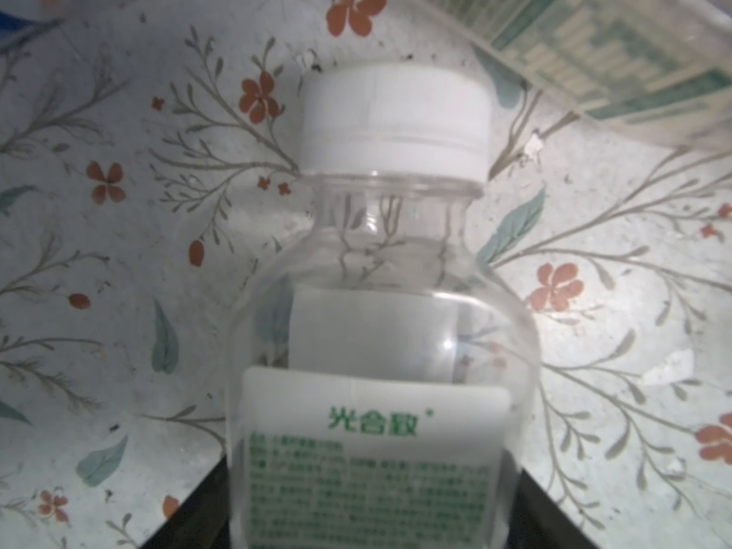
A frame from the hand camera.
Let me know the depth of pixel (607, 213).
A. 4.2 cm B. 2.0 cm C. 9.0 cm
C. 9.0 cm
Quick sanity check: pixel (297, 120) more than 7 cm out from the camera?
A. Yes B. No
A. Yes
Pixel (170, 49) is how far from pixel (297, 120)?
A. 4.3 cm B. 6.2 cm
A. 4.3 cm
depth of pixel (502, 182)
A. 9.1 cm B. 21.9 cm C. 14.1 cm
A. 9.1 cm
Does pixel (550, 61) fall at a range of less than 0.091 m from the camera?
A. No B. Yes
B. Yes
